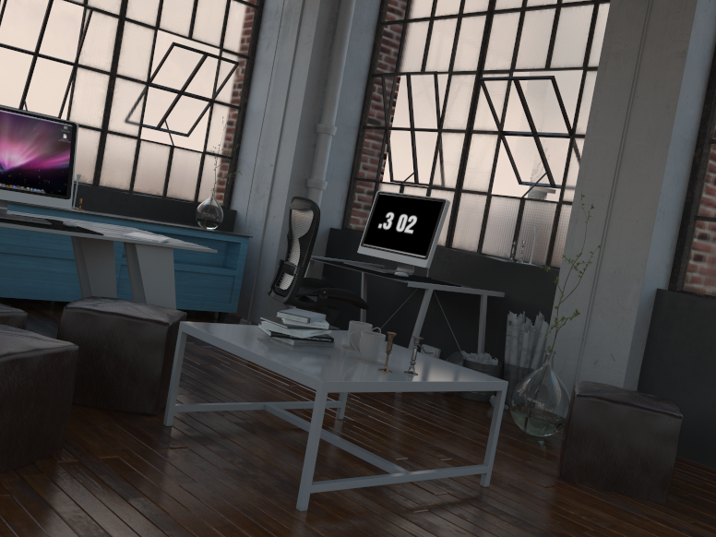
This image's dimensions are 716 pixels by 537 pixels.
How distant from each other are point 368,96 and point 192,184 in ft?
5.60

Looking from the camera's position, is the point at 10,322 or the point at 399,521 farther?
the point at 10,322

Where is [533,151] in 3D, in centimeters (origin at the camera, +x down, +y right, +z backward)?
(-83, 126, -586)

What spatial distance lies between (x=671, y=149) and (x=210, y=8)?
408 centimetres

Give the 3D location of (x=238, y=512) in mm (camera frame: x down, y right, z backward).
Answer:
(783, -384, -2629)

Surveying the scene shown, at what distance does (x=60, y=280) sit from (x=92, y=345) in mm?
2399

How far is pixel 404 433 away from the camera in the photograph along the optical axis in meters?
4.04

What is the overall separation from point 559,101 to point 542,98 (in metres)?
0.14

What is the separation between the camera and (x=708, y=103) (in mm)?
4791

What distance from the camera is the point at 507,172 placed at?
36.4 metres

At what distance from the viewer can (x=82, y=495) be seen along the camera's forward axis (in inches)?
99.9

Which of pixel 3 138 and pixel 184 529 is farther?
pixel 3 138

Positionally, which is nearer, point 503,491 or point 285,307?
point 503,491

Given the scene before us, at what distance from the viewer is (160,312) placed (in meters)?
3.68

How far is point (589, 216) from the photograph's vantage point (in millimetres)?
4504

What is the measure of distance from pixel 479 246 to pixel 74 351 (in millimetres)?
3683

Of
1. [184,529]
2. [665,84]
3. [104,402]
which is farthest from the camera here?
[665,84]

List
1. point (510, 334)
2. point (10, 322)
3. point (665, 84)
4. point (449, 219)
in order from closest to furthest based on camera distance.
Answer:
point (10, 322) → point (665, 84) → point (510, 334) → point (449, 219)

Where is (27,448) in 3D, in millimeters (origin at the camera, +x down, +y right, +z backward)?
(595, -1090, -2690)

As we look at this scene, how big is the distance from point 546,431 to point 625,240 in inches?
48.8

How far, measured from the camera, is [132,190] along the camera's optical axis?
6.70 m

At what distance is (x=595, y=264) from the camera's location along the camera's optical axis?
4.92m

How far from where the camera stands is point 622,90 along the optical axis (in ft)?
16.0
